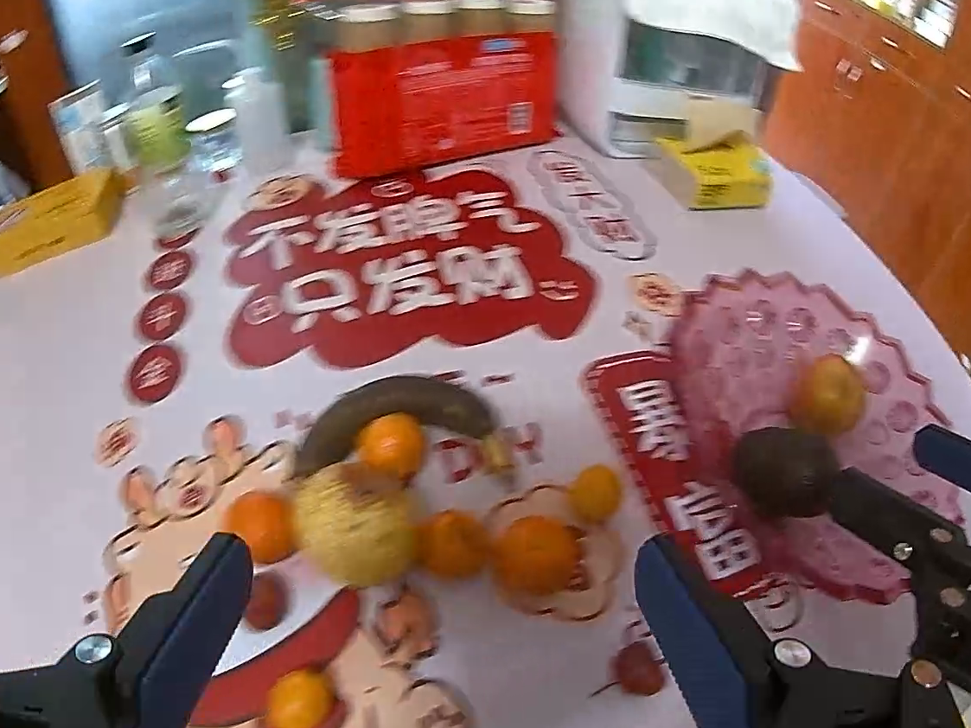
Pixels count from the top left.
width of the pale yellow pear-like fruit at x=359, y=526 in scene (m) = 0.069
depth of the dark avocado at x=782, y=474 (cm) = 28.8
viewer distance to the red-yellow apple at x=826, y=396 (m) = 0.312
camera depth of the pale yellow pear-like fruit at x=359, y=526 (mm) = 258
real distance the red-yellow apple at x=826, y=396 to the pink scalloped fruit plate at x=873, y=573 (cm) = 13.6
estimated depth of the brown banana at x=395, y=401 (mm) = 340
